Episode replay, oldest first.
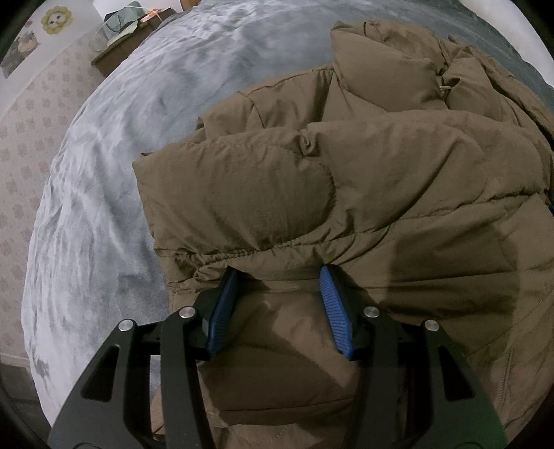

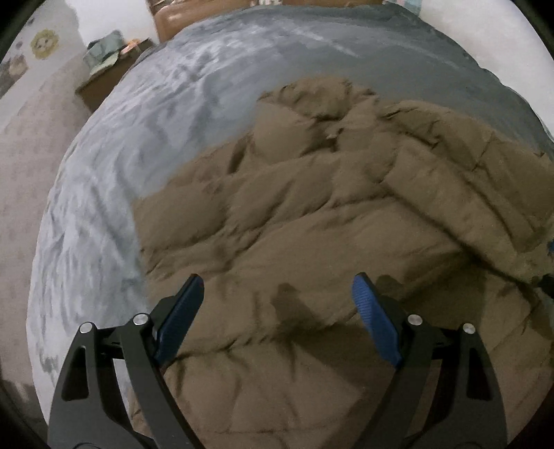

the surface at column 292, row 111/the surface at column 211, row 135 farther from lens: the surface at column 211, row 135
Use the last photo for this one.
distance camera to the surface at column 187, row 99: 15.4 inches
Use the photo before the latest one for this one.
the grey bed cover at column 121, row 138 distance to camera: 8.1 inches
